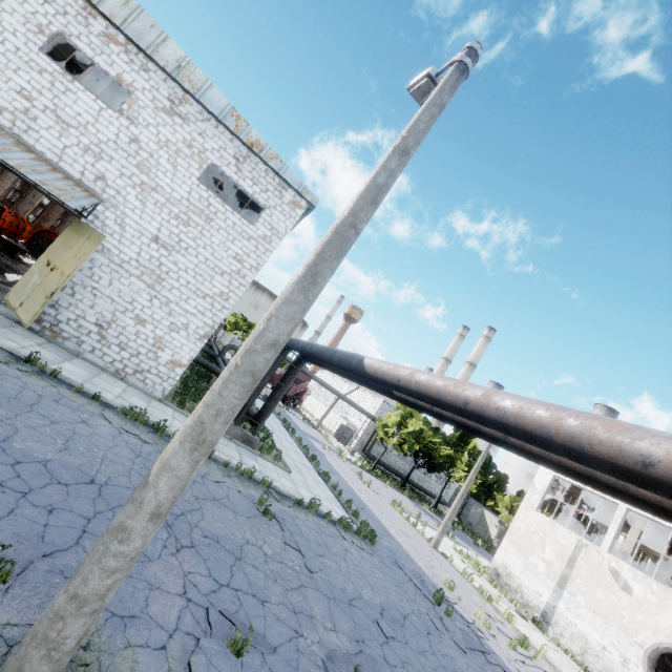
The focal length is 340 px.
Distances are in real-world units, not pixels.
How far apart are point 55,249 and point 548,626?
94.8 ft

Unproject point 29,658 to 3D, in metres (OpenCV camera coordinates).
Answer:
(-2.76, 2.91, 3.03)

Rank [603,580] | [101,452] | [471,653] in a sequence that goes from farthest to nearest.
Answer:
[603,580] → [471,653] → [101,452]

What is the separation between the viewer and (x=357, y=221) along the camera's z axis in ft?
13.2

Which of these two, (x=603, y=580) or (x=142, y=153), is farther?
(x=603, y=580)

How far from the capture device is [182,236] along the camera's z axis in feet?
46.4

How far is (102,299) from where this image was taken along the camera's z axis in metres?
13.2

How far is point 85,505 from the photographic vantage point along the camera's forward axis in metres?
5.92

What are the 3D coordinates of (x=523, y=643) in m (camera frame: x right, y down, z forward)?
(7.47, 12.25, 13.40)

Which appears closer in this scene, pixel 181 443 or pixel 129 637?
pixel 181 443

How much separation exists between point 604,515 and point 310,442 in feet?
76.2

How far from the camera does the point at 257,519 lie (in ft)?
31.3

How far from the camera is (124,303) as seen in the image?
44.3 feet

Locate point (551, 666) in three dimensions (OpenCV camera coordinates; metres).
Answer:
(8.85, 13.54, 13.77)

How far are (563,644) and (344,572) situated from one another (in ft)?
51.9

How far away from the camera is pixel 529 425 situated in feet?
13.4

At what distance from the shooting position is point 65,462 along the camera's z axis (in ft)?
21.8

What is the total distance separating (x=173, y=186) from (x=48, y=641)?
48.1 ft

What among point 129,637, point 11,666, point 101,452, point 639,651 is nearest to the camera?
point 11,666

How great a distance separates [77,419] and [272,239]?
10290mm

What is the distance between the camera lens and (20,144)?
11.8 meters

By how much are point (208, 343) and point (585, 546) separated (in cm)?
4520

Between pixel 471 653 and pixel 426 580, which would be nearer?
pixel 471 653
